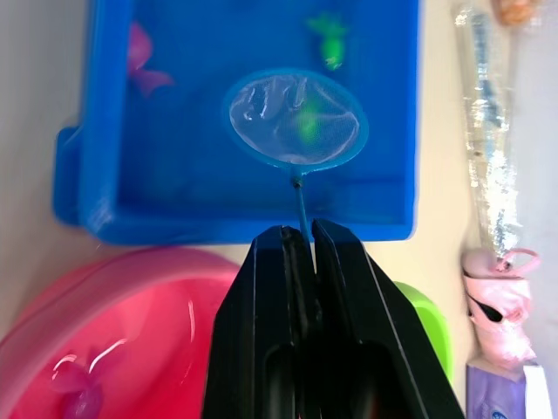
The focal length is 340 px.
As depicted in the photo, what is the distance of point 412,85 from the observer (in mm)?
227

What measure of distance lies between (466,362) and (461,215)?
194mm

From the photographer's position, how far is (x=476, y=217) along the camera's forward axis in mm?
453

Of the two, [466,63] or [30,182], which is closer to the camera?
[30,182]

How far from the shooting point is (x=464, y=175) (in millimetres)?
436

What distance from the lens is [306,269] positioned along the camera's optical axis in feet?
0.23

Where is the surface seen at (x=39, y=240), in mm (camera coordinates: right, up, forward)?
(-110, -15, 155)

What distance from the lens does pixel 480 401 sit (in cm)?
44.9

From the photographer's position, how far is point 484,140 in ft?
1.50

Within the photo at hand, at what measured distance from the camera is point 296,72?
195 mm

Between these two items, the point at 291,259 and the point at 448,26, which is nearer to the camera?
the point at 291,259

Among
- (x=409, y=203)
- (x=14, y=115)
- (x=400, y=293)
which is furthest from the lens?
(x=409, y=203)

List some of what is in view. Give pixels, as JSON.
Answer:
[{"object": "green fish", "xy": [304, 122]}]

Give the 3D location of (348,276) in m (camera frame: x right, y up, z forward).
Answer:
(0.013, -0.013, 0.065)

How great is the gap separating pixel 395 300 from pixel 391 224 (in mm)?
176

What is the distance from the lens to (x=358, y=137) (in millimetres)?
182

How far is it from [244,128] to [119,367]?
0.14 meters

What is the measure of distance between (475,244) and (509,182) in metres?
0.12
